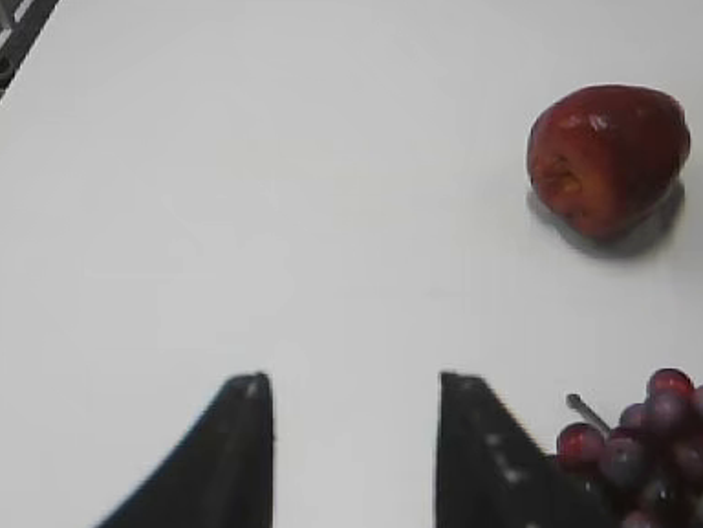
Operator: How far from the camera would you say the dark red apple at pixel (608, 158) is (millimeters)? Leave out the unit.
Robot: 406
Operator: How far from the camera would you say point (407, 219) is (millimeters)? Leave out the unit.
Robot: 465
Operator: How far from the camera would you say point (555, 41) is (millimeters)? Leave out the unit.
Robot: 547
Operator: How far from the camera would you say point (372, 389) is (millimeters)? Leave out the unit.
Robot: 403
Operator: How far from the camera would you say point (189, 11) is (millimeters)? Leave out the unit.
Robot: 592
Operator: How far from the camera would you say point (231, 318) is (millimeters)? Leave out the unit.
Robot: 433
